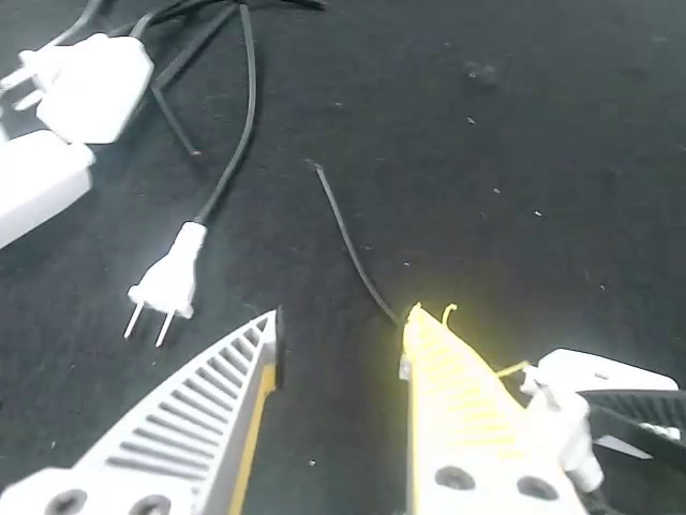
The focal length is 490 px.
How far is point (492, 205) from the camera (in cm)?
24.6
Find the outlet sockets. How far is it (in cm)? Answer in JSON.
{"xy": [92, 71], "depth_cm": 21.7}
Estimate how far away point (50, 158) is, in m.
0.20
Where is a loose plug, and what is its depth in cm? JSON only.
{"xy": [162, 290], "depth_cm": 19.2}
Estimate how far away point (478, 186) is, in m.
0.25
